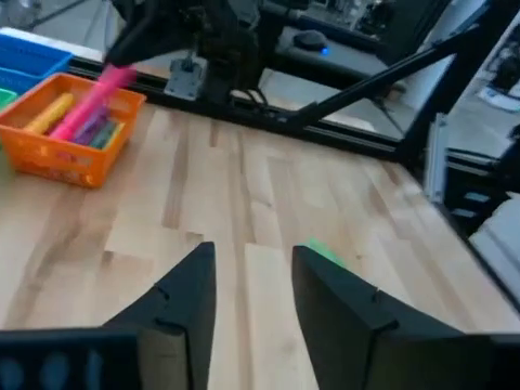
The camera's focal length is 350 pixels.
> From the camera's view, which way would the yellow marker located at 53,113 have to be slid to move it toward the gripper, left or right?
Right
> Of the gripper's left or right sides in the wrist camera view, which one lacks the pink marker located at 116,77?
Right
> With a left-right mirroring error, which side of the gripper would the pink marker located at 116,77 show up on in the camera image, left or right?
Right
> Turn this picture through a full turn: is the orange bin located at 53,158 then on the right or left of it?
Left
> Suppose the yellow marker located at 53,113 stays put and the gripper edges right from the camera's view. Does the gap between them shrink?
No
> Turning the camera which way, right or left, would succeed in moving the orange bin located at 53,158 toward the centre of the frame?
Left
